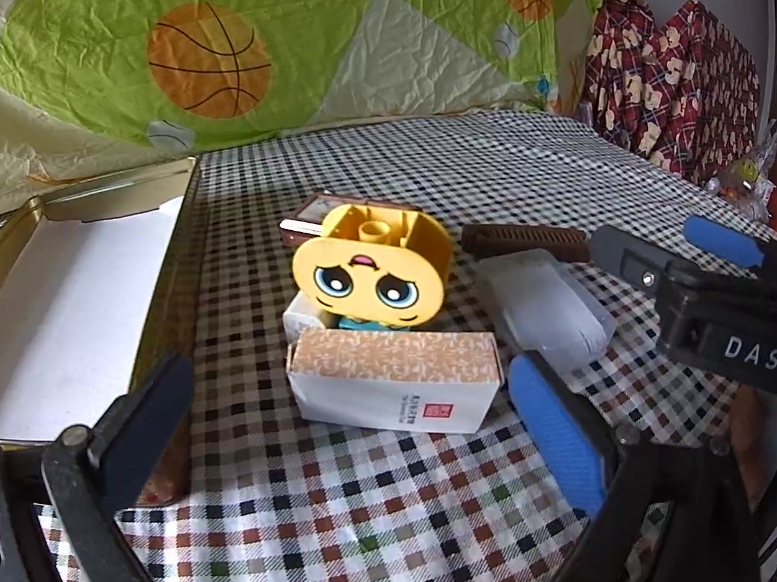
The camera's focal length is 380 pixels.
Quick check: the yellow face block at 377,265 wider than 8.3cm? no
